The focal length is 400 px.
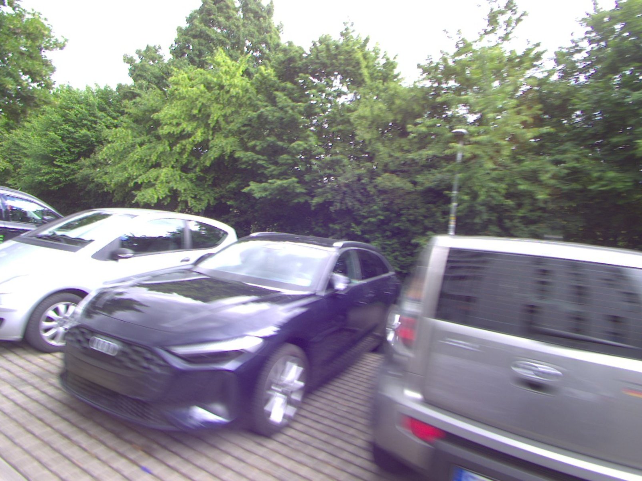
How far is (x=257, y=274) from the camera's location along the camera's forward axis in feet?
16.9

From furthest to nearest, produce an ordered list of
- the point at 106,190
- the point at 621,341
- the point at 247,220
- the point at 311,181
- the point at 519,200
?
the point at 106,190
the point at 247,220
the point at 311,181
the point at 519,200
the point at 621,341

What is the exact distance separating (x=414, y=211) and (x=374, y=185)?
137cm

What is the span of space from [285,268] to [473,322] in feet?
10.3

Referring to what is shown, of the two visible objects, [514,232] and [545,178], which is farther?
[514,232]

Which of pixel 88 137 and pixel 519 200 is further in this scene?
pixel 88 137

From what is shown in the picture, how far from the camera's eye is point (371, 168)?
11.2 meters

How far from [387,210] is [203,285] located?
8024 millimetres

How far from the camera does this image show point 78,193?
20.0m

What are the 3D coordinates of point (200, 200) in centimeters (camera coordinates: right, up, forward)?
(-418, 134, 1374)

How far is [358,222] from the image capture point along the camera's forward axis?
11632 millimetres

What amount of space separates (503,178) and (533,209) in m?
0.92

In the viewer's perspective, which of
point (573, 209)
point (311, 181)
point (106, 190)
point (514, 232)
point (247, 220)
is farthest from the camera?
point (106, 190)

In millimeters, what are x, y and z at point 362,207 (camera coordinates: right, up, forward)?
(1164, 892, 11230)

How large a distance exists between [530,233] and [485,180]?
4.76 feet

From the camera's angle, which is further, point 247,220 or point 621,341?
point 247,220

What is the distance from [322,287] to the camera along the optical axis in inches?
145

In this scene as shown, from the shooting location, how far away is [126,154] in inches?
588

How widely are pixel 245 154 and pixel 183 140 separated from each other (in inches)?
119

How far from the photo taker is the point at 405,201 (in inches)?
408

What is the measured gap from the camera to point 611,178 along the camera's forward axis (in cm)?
722

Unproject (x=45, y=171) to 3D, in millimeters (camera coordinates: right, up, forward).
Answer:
(-12692, 3040, 18147)

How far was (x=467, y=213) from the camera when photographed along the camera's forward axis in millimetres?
9101
